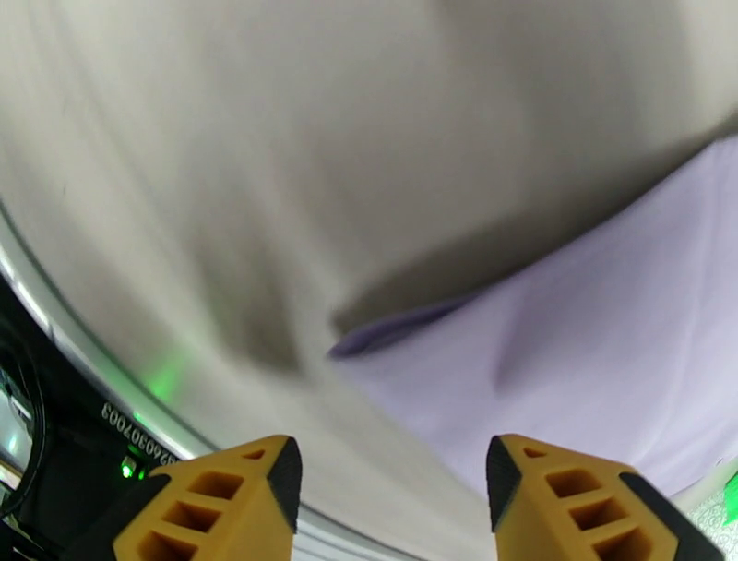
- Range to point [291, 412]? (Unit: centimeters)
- About 11.5 cm.
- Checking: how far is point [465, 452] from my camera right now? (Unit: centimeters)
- Roughly 13.4 cm.
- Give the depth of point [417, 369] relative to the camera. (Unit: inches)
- 4.2 in, roughly.
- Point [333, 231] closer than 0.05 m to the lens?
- no
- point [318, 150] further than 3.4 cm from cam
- yes
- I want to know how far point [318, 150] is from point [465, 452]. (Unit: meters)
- 0.119 m or so.
